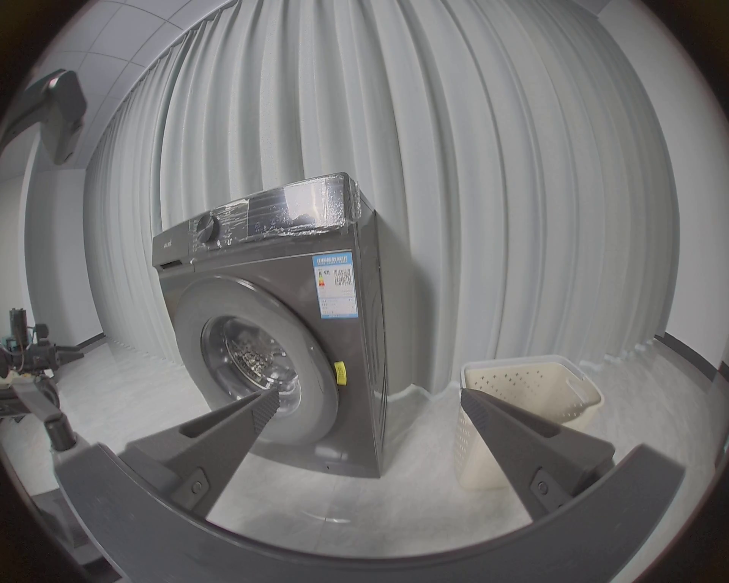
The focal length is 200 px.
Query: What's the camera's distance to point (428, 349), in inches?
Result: It's roughly 31.9in from the lens.
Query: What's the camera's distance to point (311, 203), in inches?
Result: It's roughly 11.4in from the lens.
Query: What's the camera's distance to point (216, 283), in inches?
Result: It's roughly 14.4in from the lens.
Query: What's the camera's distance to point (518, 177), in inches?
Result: It's roughly 21.6in from the lens.
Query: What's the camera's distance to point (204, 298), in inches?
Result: It's roughly 15.2in from the lens.
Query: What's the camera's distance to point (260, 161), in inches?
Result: It's roughly 29.6in from the lens.
